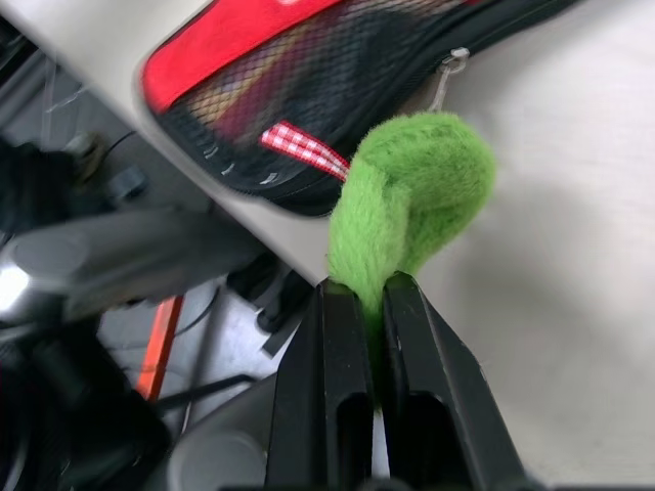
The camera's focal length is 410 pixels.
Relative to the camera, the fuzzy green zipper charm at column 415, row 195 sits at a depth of 9.0 centimeters.
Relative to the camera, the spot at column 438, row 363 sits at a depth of 6.5 centimeters.
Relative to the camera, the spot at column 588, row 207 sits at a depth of 15.2 centimeters.
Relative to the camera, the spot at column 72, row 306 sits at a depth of 35.9 centimeters.
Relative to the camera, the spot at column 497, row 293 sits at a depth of 15.5 centimeters.
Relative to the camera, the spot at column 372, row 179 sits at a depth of 8.4 centimeters.
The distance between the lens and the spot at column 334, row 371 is 6.3 centimeters.
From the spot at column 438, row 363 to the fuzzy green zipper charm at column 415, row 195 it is 3.9 centimeters.
